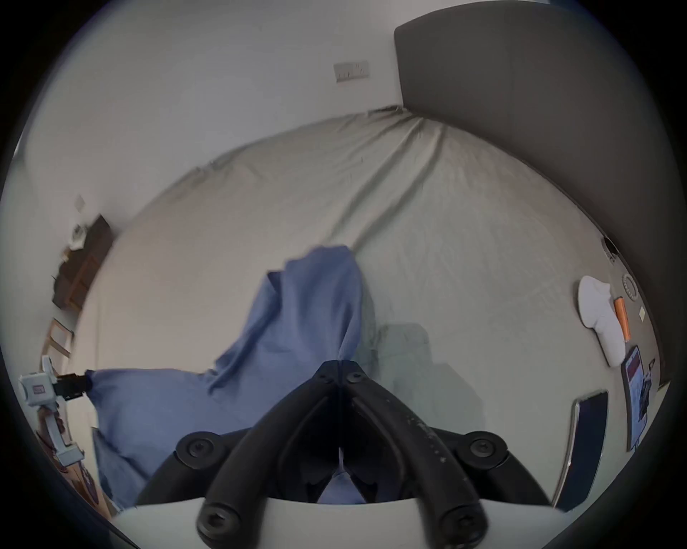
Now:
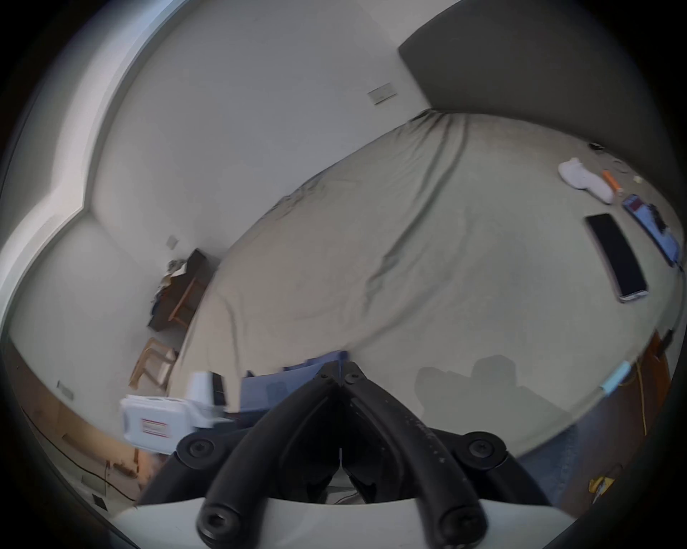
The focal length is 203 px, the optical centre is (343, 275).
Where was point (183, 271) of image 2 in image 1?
[81, 245]
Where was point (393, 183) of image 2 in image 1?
[297, 200]
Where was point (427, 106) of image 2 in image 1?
[399, 102]
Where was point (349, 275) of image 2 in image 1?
[180, 377]
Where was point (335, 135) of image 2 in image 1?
[273, 106]
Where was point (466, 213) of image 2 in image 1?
[391, 341]
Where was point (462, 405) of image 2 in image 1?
out of view
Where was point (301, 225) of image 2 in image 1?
[178, 227]
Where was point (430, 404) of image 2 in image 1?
out of view
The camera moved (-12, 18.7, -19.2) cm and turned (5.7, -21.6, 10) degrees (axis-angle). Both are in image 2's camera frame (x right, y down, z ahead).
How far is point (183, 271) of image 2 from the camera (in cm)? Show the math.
Match in image 1: (81, 245)
Lens distortion: too large to triangulate
Estimated depth ≈ 137.7 cm
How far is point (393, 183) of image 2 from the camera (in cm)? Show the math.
Match in image 1: (297, 200)
Lens distortion: too large to triangulate
Estimated depth ≈ 58.4 cm
